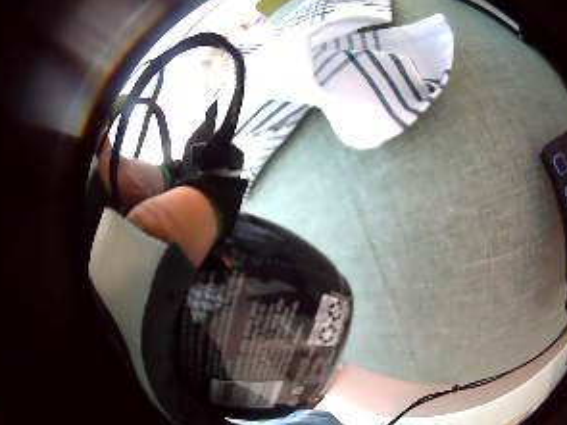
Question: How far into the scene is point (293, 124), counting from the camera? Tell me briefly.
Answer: Relative to the camera, point (293, 124) sits at a depth of 0.14 metres.

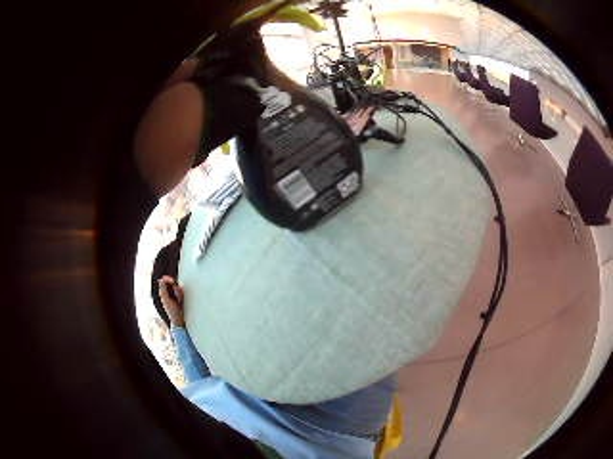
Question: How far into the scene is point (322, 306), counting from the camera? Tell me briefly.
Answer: Relative to the camera, point (322, 306) sits at a depth of 0.12 metres.

